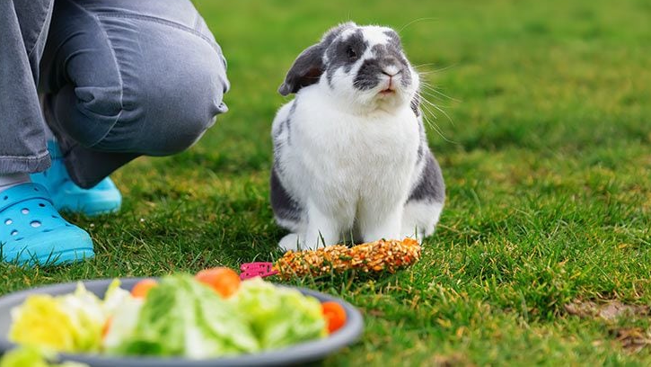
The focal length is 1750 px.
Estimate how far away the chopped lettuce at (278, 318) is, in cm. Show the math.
Endpoints: (230, 301), (319, 302)
Actual size ≈ 9.6 cm
Apparent size = √((319 − 230)² + (302 − 301)²) = 89 px
Depth = focal length × actual size / apparent size = 1750 × 9.6 / 89 = 188.8 cm
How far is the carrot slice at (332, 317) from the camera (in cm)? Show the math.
Endpoints: (327, 301), (335, 332)
Actual size ≈ 3.6 cm
Apparent size = √((335 − 327)² + (332 − 301)²) = 32 px
Depth = focal length × actual size / apparent size = 1750 × 3.6 / 32 = 196.9 cm
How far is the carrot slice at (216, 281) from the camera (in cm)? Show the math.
Endpoints: (201, 270), (235, 292)
Actual size ≈ 4.4 cm
Apparent size = √((235 − 201)² + (292 − 270)²) = 40 px
Depth = focal length × actual size / apparent size = 1750 × 4.4 / 40 = 192.5 cm
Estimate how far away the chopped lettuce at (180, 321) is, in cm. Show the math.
Endpoints: (122, 340), (260, 348)
Actual size ≈ 14.3 cm
Apparent size = √((260 − 122)² + (348 − 340)²) = 138 px
Depth = focal length × actual size / apparent size = 1750 × 14.3 / 138 = 181.3 cm
